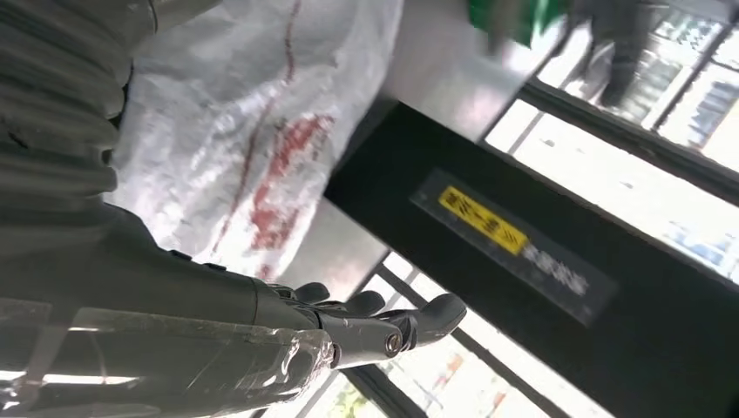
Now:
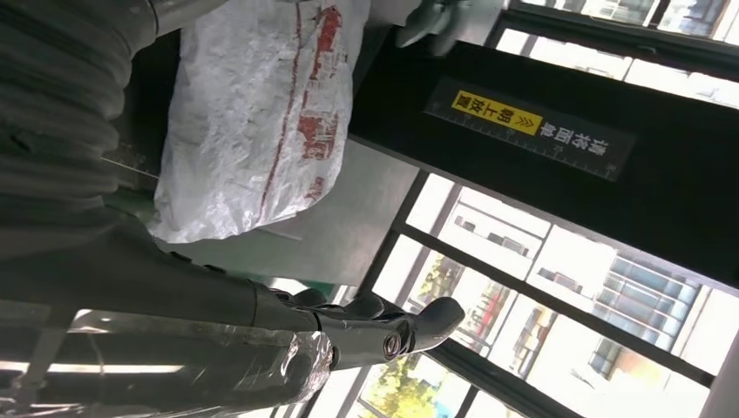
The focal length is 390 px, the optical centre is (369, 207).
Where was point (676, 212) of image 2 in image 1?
[646, 377]
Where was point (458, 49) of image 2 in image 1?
[458, 143]
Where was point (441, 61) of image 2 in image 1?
[436, 151]
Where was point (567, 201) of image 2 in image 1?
[536, 335]
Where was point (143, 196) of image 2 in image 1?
hidden
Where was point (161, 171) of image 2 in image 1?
hidden
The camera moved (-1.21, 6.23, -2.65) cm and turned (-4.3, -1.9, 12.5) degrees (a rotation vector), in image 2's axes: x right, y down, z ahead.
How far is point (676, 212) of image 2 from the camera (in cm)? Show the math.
In image 1: (646, 377)
Lens distortion: small
With the camera's turn undone = (646, 377) rotated by (4.3, 1.9, -12.5) degrees = (686, 283)
Parallax in y = 283 − 212 = 71 px
Pixels from centre = 283 − 207 = 76 px
Depth = (focal length × move down − pixels from centre × move ahead) ÷ parallax = (390 × 6.23 − 76 × (-2.65)) ÷ 71 = (2429.7 − (-201.4)) ÷ 71 = 2631.1 ÷ 71 = 37.1 cm
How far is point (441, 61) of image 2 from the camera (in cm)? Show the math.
In image 1: (436, 151)
Lens distortion: small
With the camera's turn undone = (436, 151) rotated by (4.3, 1.9, -12.5) degrees = (433, 106)
Parallax in y = 106 − 61 = 45 px
Pixels from centre = 106 − 207 = -101 px
Depth = (focal length × move down − pixels from centre × move ahead) ÷ parallax = (390 × 6.23 − (-101) × (-2.65)) ÷ 45 = (2429.7 − 267.65) ÷ 45 = 2162.05 ÷ 45 = 48.0 cm
